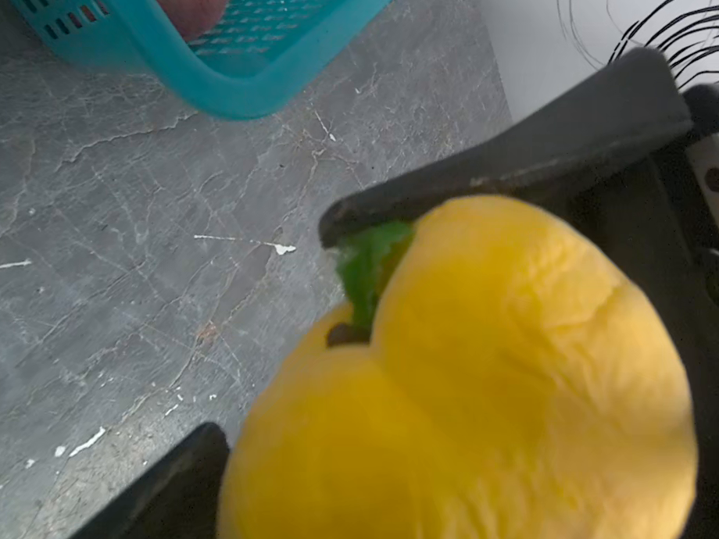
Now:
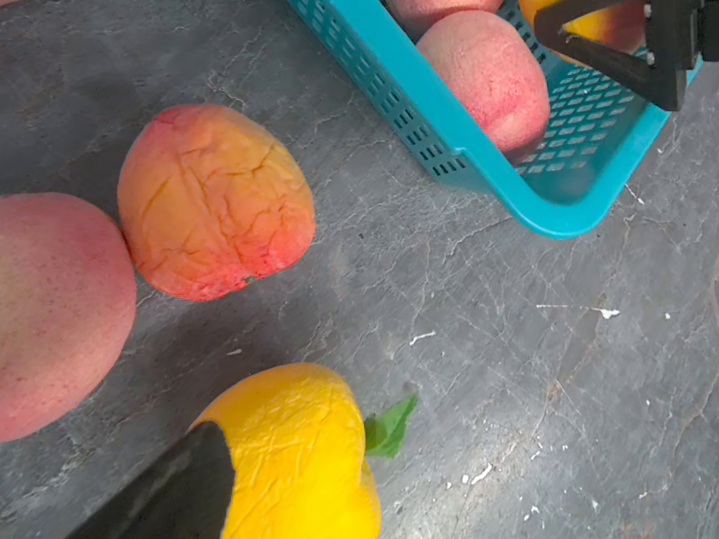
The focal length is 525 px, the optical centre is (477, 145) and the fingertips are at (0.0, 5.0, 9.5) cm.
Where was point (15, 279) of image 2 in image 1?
out of view
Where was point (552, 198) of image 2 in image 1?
[223, 71]
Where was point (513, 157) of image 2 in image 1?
[172, 16]
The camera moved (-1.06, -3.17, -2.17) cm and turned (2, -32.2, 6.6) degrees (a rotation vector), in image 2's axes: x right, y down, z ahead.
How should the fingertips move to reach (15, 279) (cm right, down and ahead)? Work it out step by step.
Same point in image 1: out of view, so can't triangulate
Depth by eye: about 15.3 cm
Right of the camera: about -13.5 cm
Down from the camera: about 3.6 cm
Offset = (right, down, depth) - fingertips = (-13.5, 3.6, 15.3) - (0.0, 5.0, 9.5) = (-13.5, -1.4, 5.8) cm
Is that point where the fingertips would close? no
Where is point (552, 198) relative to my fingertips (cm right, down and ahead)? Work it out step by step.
Same point in image 1: (223, 71)
Lens distortion: small, but non-square pixels can throw off triangulation
Depth by eye: about 23.3 cm
Right of the camera: about 3.4 cm
Down from the camera: about 2.2 cm
Offset = (right, down, depth) - fingertips = (3.4, 2.2, 23.3) - (0.0, 5.0, 9.5) = (3.4, -2.8, 13.8) cm
Is that point where the fingertips would close? no
